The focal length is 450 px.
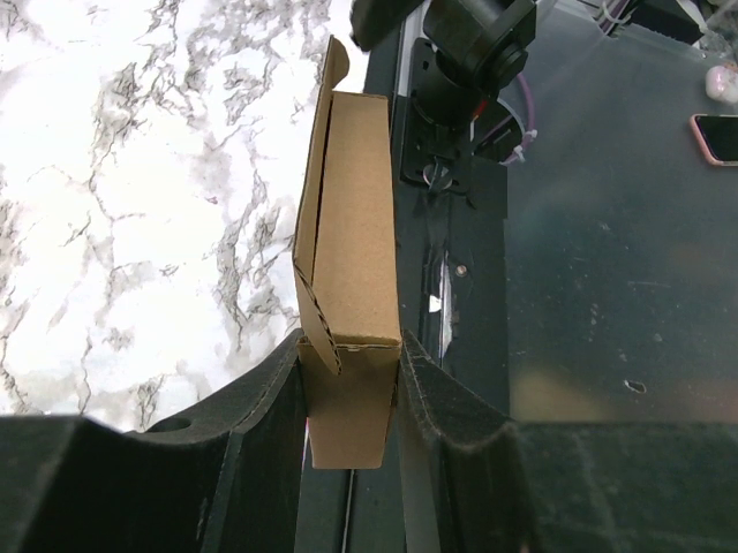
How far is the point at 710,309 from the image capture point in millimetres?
488

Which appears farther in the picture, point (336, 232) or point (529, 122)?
point (529, 122)

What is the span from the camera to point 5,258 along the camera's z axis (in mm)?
308

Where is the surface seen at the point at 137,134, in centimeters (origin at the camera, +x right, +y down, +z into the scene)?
(-19.5, -12.3, 37.2)

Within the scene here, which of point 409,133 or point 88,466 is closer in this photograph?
point 88,466

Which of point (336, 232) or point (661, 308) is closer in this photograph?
point (336, 232)

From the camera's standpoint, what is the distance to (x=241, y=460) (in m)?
0.07

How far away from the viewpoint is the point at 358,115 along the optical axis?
177 millimetres

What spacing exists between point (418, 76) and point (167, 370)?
380mm

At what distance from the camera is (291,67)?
0.45m

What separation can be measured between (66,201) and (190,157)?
0.324 ft

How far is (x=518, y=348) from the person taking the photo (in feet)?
1.31

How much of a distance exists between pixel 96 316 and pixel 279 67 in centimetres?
28.8

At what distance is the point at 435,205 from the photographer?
43.2 cm

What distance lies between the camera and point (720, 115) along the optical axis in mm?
618

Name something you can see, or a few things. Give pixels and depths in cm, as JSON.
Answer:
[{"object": "paper box", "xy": [346, 230], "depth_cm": 13.4}]

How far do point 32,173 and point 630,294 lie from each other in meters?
0.54

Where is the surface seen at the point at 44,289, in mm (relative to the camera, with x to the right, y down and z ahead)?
(-226, 5, 308)
